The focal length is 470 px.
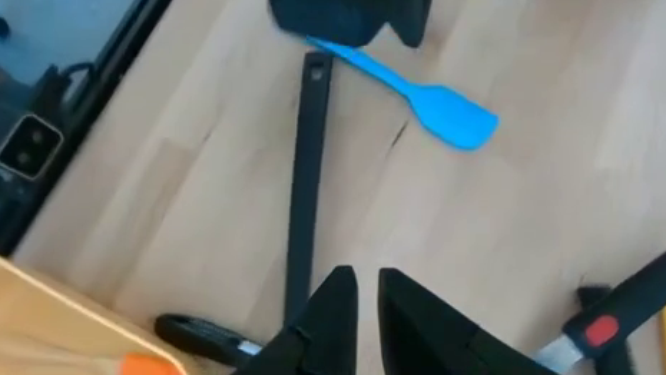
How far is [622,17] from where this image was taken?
0.389 meters

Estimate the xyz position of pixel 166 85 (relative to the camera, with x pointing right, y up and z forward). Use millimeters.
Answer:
(-138, 85, 389)

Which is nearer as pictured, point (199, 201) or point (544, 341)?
point (544, 341)

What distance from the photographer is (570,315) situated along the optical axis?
0.324m

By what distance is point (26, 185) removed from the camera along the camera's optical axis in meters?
0.354

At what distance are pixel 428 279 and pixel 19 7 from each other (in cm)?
154.3

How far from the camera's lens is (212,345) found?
0.311 metres

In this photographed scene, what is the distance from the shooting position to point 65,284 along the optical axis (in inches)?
13.56

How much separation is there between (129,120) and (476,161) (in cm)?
28.0

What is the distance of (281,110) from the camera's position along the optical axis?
378mm

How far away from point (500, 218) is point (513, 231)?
13 mm

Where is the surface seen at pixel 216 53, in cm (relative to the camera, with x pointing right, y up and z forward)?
(-9.8, 11.2, 39.5)

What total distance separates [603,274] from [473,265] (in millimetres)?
93

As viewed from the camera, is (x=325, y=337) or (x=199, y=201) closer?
(x=325, y=337)

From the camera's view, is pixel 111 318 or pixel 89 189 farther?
pixel 89 189

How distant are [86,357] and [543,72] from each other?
0.412m

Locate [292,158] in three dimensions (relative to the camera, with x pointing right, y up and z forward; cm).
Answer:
(-3.1, 2.3, 36.6)

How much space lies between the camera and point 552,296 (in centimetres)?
32.8

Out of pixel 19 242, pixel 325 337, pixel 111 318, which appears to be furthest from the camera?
pixel 19 242

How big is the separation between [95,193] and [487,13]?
35.2 centimetres

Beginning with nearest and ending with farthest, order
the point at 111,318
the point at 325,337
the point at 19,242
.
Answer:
the point at 325,337
the point at 111,318
the point at 19,242

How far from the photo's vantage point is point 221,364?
0.313 m

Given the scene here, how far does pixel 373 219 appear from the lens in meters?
0.349
